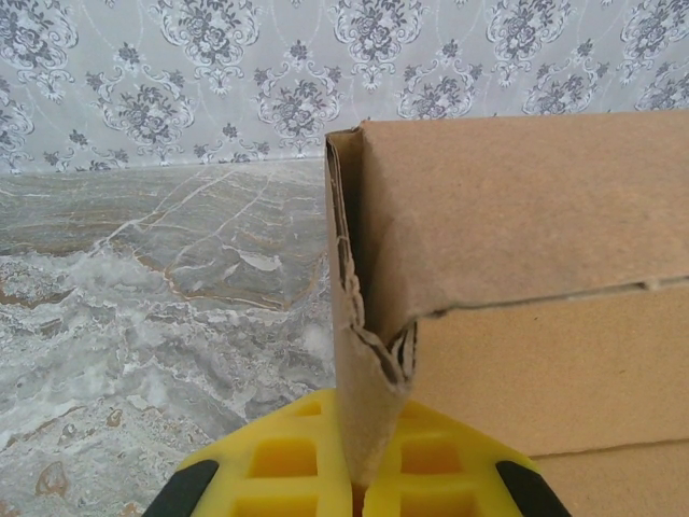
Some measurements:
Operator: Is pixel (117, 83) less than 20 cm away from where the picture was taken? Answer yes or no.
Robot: No.
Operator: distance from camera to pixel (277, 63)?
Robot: 30.8 cm.
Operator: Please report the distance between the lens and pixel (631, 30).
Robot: 33.5 cm.
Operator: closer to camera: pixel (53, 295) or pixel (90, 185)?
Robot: Pixel (53, 295).
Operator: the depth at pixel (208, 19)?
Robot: 27.8 cm.
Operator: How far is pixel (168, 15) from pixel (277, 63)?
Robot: 7.6 cm.
